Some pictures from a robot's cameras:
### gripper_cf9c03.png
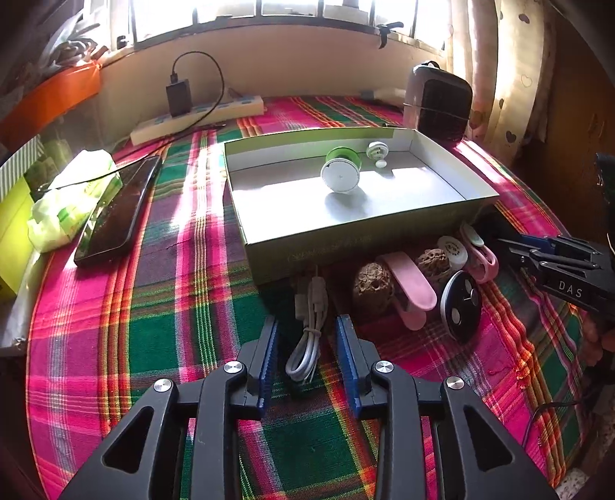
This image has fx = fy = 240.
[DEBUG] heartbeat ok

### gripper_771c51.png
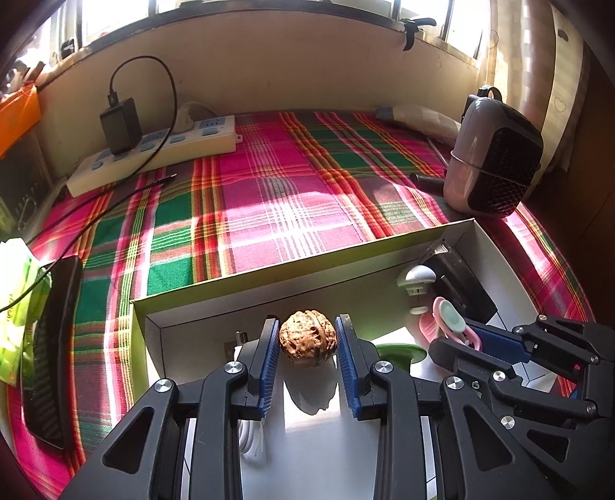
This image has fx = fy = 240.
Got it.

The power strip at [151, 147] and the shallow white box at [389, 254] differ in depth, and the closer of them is the shallow white box.
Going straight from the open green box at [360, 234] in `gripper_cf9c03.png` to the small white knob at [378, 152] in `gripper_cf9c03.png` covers fifteen centimetres.
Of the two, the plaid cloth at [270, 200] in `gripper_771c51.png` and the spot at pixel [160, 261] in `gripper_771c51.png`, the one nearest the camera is the spot at pixel [160, 261] in `gripper_771c51.png`.
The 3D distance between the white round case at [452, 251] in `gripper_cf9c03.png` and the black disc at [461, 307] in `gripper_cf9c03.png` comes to five centimetres.
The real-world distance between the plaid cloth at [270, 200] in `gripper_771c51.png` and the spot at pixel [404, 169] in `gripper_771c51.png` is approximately eighteen centimetres.
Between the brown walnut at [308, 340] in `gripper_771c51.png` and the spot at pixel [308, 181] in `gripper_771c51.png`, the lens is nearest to the brown walnut at [308, 340] in `gripper_771c51.png`.
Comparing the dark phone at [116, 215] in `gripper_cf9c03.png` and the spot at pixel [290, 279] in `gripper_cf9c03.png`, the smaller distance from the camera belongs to the spot at pixel [290, 279] in `gripper_cf9c03.png`.
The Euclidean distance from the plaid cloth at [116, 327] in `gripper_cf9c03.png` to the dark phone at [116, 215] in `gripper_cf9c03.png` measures twelve centimetres.
